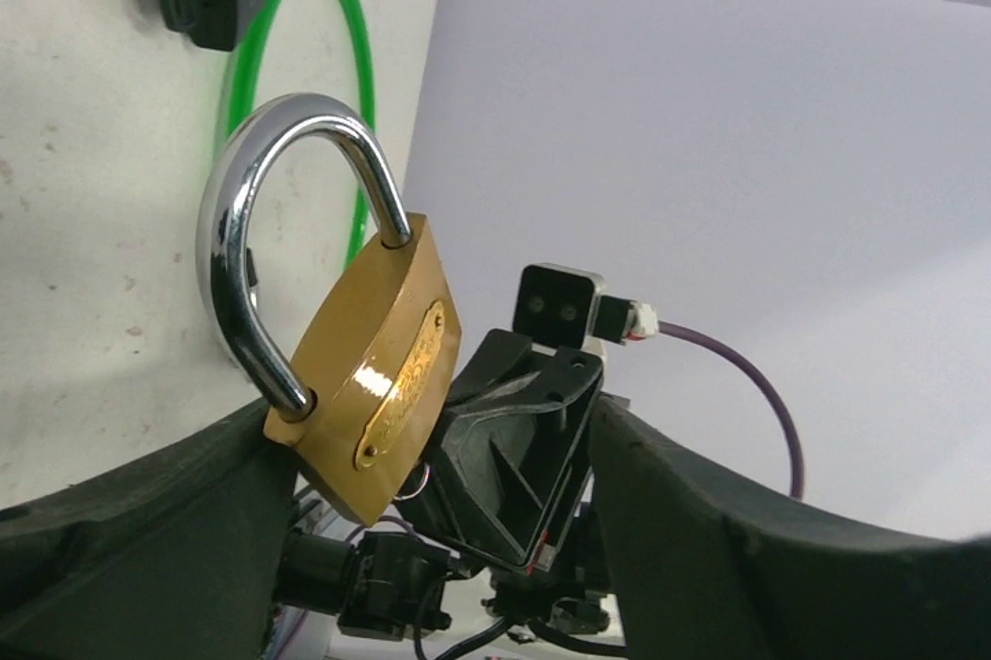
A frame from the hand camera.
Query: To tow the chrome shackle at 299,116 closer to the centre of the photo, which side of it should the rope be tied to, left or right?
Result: right
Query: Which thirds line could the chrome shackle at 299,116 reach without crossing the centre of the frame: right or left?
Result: left
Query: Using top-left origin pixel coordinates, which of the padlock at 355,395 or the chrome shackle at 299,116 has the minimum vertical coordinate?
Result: the chrome shackle
